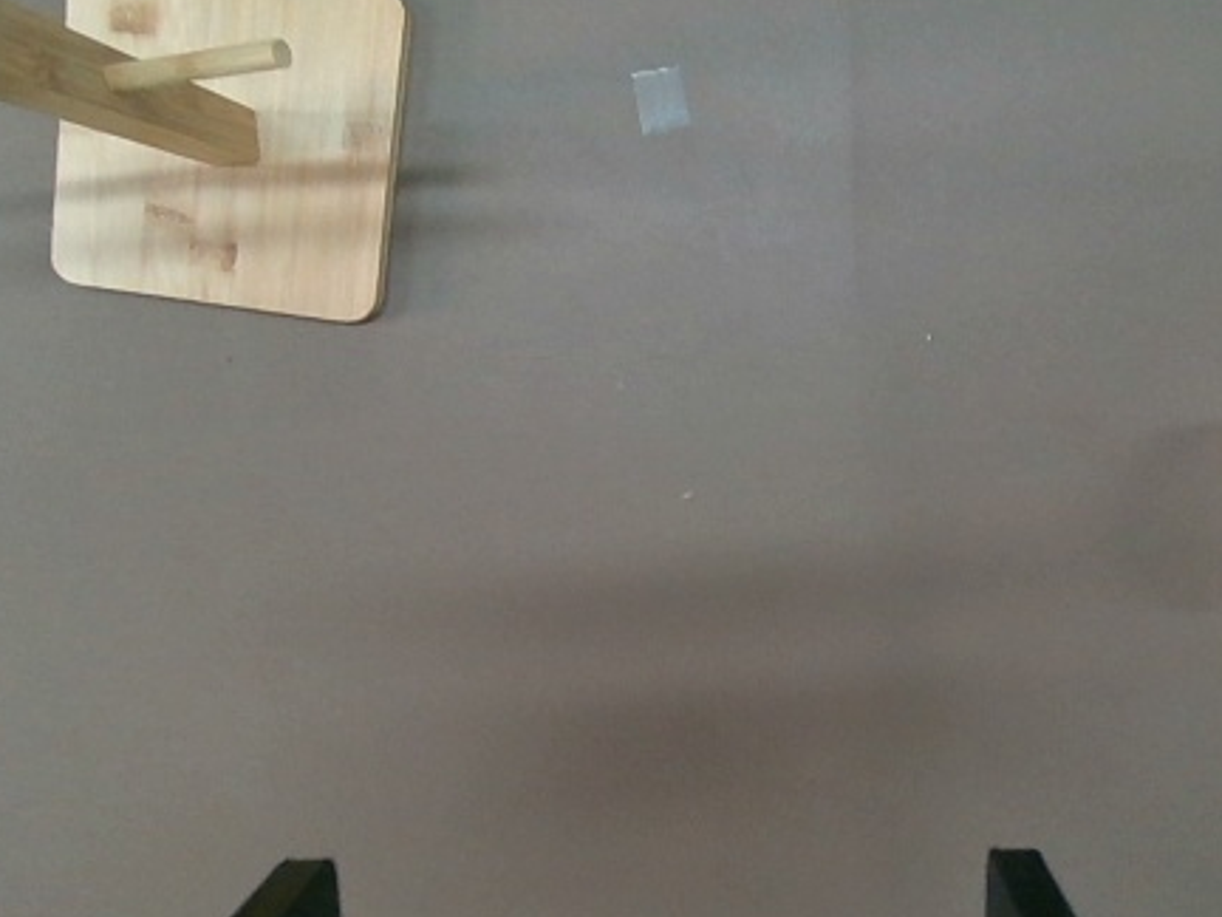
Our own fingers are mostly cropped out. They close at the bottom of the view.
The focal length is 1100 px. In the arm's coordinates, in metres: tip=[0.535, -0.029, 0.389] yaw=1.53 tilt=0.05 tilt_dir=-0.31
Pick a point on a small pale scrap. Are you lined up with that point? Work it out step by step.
Small pale scrap: pixel (657, 86)
Where the gripper would land: (730, 479)
Error right in the picture ≈ -0.033 m
Error up in the picture ≈ 0.193 m
Picture right, in the arm's axes = (cos(yaw), sin(yaw)) = (cos(1.53), sin(1.53)) = (0.041, 0.999)
Picture up, in the arm's axes = (-sin(yaw), cos(yaw)) = (-0.999, 0.041)
Move = error right × picture right + error up × picture up = -0.033 × (0.041, 0.999) + 0.193 × (-0.999, 0.041) = (-0.194, -0.025) m
Goal = tip + move = (0.535, -0.029) + (-0.194, -0.025) = (0.341, -0.054) m
Length of the move = √((-0.194)² + (-0.025)²) = 0.196 m
Lined up (within 0.02 m)? 0.196 ≥ 0.02, so no
